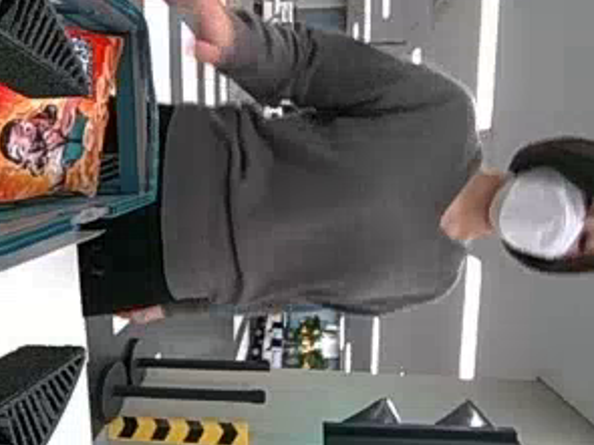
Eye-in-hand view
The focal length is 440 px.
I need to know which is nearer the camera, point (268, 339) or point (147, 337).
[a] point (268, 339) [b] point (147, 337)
b
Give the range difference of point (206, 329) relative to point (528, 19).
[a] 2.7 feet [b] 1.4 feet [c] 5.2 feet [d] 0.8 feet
c
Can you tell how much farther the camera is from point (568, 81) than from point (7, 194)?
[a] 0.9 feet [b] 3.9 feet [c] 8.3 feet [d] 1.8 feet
c
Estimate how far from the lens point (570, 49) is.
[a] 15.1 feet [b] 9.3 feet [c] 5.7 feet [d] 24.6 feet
b
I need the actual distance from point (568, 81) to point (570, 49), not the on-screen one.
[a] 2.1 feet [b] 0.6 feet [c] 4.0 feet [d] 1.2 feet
b
